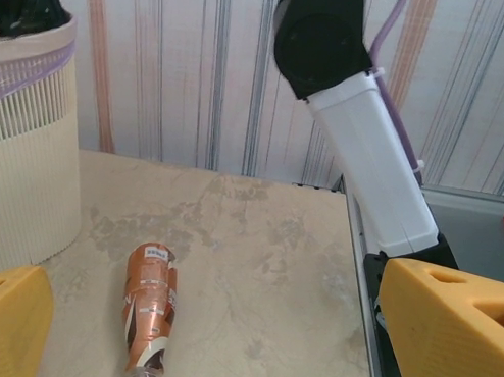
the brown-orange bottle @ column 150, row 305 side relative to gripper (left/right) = left
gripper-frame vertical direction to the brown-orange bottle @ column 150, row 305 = down
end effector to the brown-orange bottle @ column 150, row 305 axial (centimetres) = 22.2
